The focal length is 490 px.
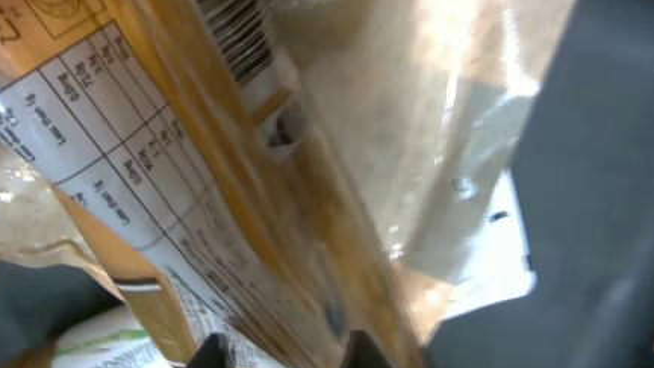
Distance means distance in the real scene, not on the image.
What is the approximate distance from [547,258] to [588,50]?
85mm

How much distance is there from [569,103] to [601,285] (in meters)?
0.086

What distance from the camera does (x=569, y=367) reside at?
0.240 meters

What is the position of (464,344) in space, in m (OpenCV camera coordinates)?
(0.061, 0.072, 0.227)

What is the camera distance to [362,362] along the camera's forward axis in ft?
0.268

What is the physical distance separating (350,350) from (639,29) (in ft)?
0.558

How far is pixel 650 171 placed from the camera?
21.2 cm

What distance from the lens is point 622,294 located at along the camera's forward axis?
0.755ft

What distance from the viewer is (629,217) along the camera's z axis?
0.716 ft

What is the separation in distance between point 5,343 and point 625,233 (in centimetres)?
26.6

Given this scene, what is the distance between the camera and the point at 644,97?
0.197m

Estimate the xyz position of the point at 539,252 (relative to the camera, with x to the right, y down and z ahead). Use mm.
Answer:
(89, 29, 216)

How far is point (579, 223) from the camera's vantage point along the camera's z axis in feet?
0.708

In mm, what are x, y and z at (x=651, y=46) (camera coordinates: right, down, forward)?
(117, -50, 190)

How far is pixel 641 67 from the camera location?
0.632 feet

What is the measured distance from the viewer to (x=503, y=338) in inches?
9.04
